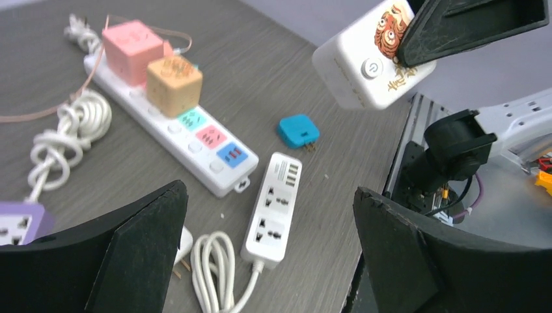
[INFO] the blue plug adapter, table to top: 0.017 m
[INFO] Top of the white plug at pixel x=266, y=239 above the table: 0.031 m
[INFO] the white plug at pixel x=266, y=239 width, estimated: 0.049 m
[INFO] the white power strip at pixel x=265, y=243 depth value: 0.336 m
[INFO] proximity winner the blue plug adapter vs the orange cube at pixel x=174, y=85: the orange cube
